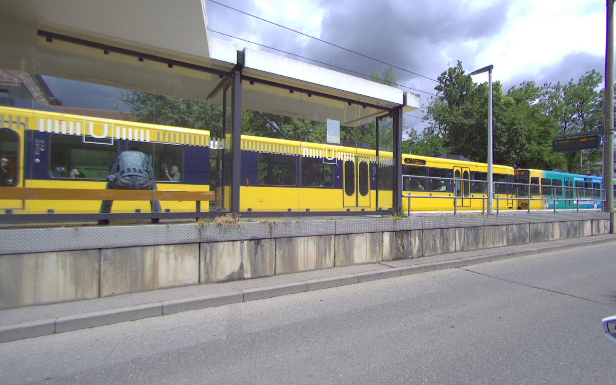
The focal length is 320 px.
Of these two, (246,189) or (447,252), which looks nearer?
(447,252)

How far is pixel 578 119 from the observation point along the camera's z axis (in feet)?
127

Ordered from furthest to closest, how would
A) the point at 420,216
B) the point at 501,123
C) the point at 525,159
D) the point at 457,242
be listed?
1. the point at 525,159
2. the point at 501,123
3. the point at 457,242
4. the point at 420,216

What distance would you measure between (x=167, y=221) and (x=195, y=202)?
453 millimetres

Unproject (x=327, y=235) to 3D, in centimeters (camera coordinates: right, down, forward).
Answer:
(30, 70, 571)

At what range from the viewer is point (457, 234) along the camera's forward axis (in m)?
7.77

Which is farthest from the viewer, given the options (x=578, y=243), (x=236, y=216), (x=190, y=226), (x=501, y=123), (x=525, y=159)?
(x=525, y=159)

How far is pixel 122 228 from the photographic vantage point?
4034 millimetres

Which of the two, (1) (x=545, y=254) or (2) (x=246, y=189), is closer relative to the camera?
(1) (x=545, y=254)

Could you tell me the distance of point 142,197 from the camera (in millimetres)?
4438

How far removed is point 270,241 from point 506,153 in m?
28.7

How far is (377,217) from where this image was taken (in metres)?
6.36

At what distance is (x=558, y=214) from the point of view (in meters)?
10.7

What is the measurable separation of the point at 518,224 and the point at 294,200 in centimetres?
718

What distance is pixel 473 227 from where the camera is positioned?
26.6 ft

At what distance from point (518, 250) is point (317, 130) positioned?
61.3 ft

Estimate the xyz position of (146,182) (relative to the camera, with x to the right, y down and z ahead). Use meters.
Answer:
(-2.43, -0.18, 4.69)

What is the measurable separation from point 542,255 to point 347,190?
8.51 m

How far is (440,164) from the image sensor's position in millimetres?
16156

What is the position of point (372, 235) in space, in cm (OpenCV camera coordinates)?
(123, 78, 631)

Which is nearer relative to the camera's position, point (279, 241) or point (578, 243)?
point (279, 241)

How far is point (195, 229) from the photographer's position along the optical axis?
178 inches

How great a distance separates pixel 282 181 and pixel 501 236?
742 centimetres
